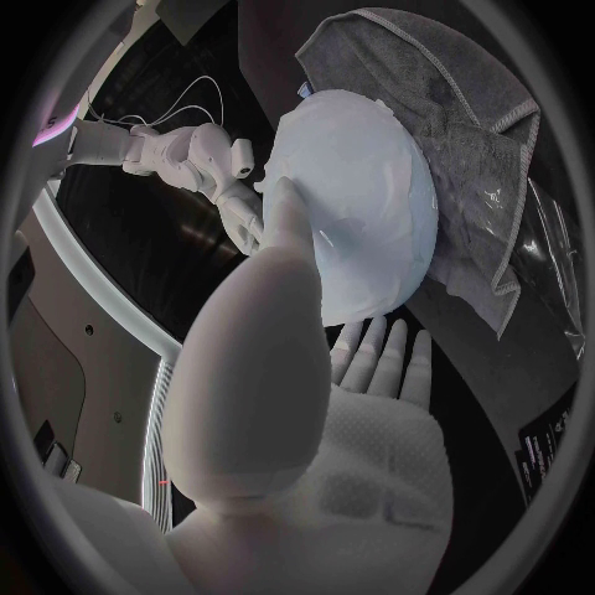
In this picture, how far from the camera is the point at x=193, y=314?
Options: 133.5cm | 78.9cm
133.5cm

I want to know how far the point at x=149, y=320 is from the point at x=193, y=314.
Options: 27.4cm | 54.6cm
54.6cm

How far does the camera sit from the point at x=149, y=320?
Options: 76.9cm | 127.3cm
127.3cm

